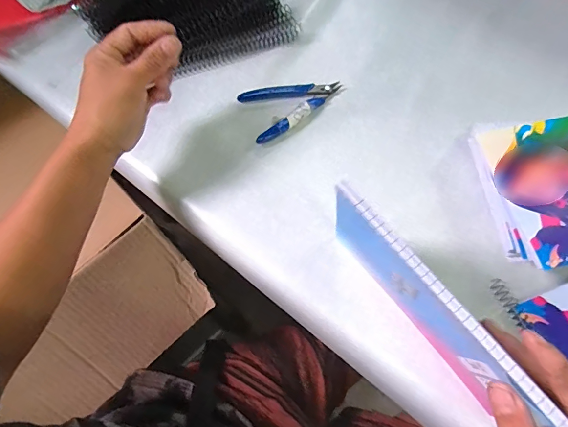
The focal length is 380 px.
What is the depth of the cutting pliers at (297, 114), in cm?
43.6
